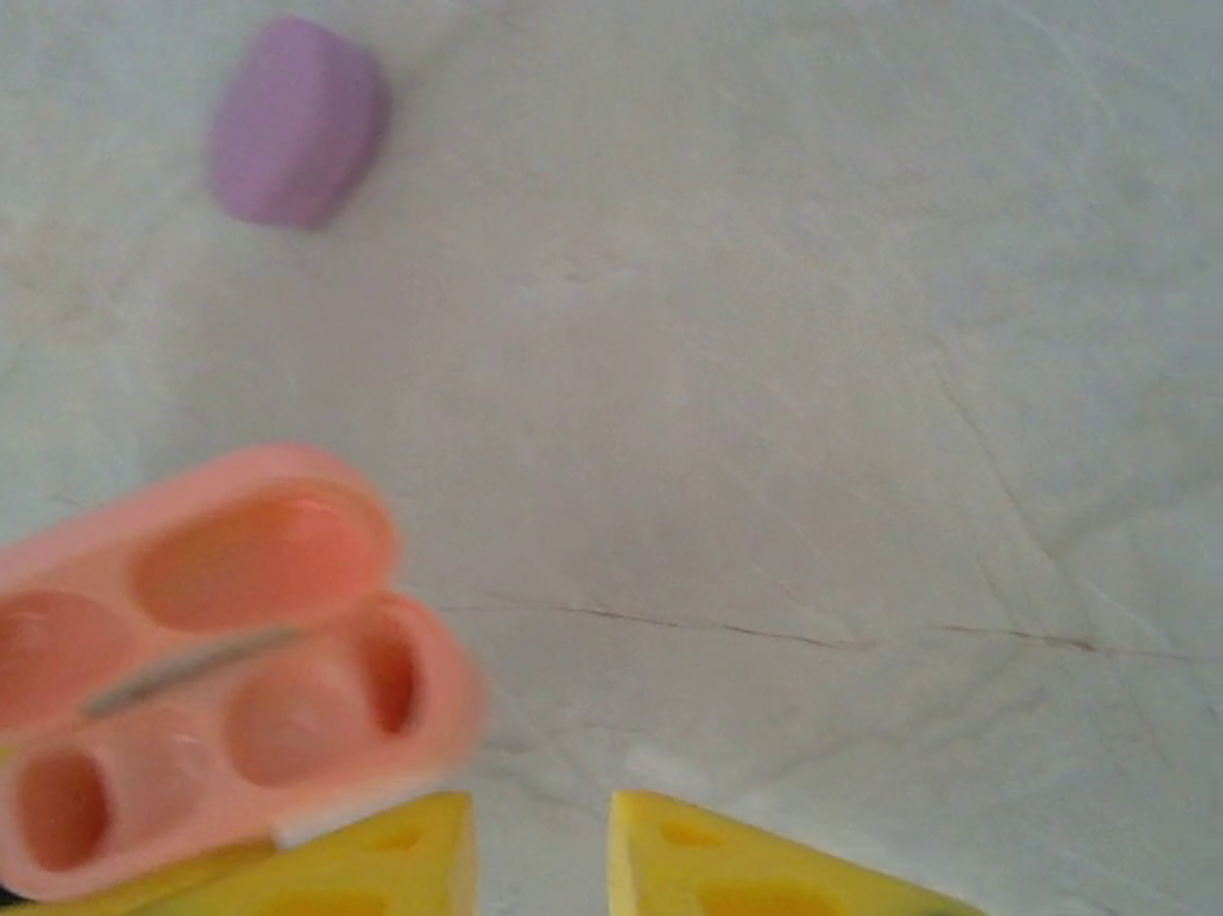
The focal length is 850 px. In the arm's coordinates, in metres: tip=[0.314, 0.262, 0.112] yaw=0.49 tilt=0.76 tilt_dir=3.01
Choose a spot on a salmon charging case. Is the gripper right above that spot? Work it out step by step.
Salmon charging case: pixel (200, 670)
Spot straight below the gripper: (836, 670)
Offset right in the picture ≈ -0.035 m
Offset up in the picture ≈ 0.017 m
Picture right, in the arm's axes = (cos(yaw), sin(yaw)) = (cos(0.49), sin(0.49)) = (0.882, 0.471)
Picture up, in the arm's axes = (-sin(yaw), cos(yaw)) = (-0.471, 0.882)
Move = offset right * picture right + offset up * picture up = -0.035 * (0.882, 0.471) + 0.017 * (-0.471, 0.882) = (-0.039, -0.001) m
New position = tip + move = (0.314, 0.262) + (-0.039, -0.001) = (0.275, 0.261) m
Length of the move = sqrt((-0.039)^2 + (-0.001)^2) = 0.039 m
Lined up (within 0.02 m)? 0.039 >= 0.02, so no
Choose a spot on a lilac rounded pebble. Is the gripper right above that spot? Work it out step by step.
Lilac rounded pebble: pixel (301, 119)
Spot straight below the gripper: (836, 670)
Offset right in the picture ≈ -0.129 m
Offset up in the picture ≈ 0.136 m
Picture right, in the arm's axes = (cos(yaw), sin(yaw)) = (cos(0.49), sin(0.49)) = (0.882, 0.471)
Picture up, in the arm's axes = (-sin(yaw), cos(yaw)) = (-0.471, 0.882)
Move = offset right * picture right + offset up * picture up = -0.129 * (0.882, 0.471) + 0.136 * (-0.471, 0.882) = (-0.178, 0.059) m
New position = tip + move = (0.314, 0.262) + (-0.178, 0.059) = (0.136, 0.321) m
Length of the move = sqrt((-0.178)^2 + 0.059^2) = 0.188 m
Lined up (within 0.02 m)? 0.188 >= 0.02, so no
